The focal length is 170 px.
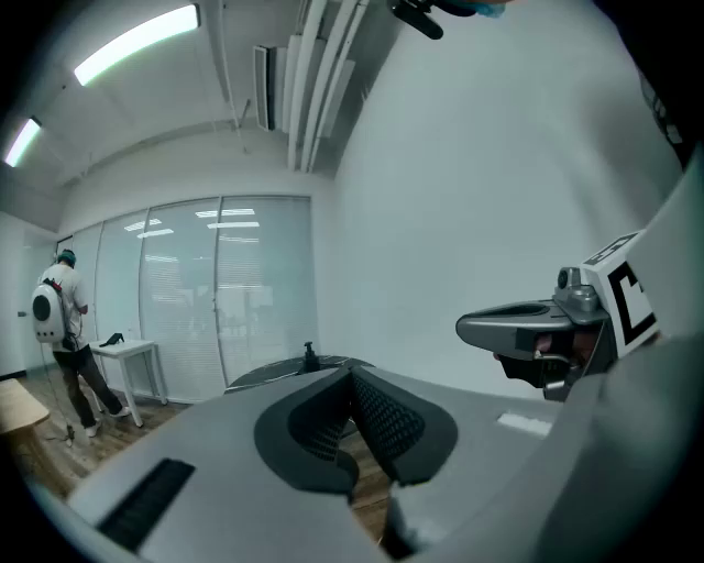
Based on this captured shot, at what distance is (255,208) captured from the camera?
66.24 inches

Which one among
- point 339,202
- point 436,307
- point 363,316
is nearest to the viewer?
point 436,307

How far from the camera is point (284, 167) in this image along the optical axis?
1797mm

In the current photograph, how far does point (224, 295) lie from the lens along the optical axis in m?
1.50

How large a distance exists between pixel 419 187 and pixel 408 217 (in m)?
0.14

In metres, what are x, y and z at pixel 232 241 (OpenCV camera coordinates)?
(-1.306, -0.447, 1.576)

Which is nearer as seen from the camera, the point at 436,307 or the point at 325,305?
the point at 436,307

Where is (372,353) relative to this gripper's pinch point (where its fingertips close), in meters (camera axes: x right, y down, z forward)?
(0.134, 0.433, 0.957)

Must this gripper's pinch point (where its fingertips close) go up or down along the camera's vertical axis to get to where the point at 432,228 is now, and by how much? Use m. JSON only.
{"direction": "up", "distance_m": 0.261}

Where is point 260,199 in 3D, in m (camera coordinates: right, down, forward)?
(-1.079, -0.976, 1.704)

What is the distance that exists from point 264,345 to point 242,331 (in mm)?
278

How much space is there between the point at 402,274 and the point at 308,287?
1242 mm

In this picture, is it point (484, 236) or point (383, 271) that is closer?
point (484, 236)

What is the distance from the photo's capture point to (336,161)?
2.03 meters

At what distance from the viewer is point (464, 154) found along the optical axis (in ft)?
1.32

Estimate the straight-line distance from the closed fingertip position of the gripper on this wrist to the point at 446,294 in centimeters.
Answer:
54.0

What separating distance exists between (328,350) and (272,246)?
1.30 meters

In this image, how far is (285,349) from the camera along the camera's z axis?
1.64m

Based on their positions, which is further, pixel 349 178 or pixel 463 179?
pixel 349 178

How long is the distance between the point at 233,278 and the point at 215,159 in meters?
1.66

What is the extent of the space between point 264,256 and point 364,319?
50.14 inches

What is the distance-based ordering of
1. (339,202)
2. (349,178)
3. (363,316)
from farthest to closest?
(339,202)
(349,178)
(363,316)

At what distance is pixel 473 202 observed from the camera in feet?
1.36

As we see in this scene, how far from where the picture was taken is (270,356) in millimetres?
1584

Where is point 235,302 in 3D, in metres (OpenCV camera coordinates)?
(-1.212, 0.223, 1.535)

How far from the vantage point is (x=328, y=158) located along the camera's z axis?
6.533 feet

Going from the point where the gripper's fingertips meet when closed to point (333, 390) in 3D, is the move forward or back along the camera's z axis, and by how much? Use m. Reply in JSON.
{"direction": "back", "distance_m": 0.027}
